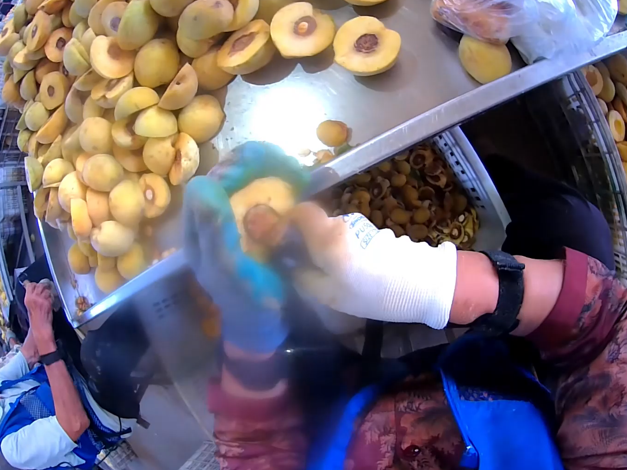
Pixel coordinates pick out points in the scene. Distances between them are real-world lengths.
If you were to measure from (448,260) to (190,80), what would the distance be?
320 mm

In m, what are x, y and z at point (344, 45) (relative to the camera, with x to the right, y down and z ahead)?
(0.030, -0.180, 0.227)

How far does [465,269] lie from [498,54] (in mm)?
218

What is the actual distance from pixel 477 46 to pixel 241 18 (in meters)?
0.25

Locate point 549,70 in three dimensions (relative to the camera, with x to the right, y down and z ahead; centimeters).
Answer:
(23.2, -15.8, 16.8)

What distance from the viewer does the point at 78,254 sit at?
0.46 m

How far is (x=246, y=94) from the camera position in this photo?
0.988 feet

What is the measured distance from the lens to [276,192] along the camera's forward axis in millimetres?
199

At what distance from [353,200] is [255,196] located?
0.37 m

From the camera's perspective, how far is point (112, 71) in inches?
9.77

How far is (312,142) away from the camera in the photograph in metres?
0.29

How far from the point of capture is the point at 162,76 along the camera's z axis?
277mm

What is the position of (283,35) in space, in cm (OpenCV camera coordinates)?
(-3.0, -20.2, 23.7)

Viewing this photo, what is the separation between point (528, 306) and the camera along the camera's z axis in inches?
5.86

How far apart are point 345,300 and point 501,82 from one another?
232 millimetres

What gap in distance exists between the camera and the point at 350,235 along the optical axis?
0.18 metres

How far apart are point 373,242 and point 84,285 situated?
0.67 meters

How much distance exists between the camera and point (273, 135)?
0.982 ft
